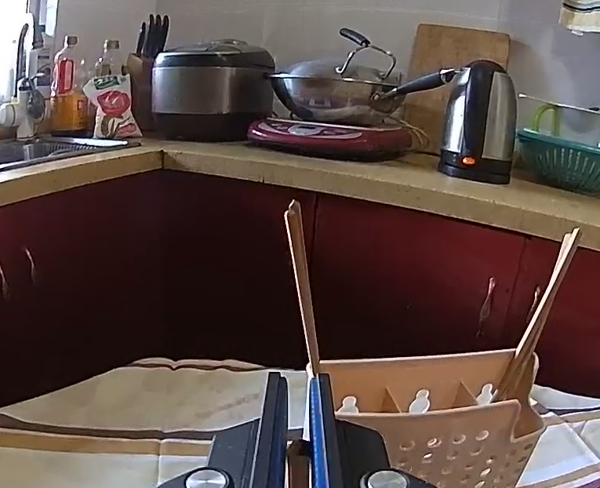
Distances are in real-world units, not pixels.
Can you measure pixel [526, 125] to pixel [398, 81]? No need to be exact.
About 31 cm.
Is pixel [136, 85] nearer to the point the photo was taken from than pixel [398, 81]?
No.
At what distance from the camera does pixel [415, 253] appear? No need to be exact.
About 79 cm.
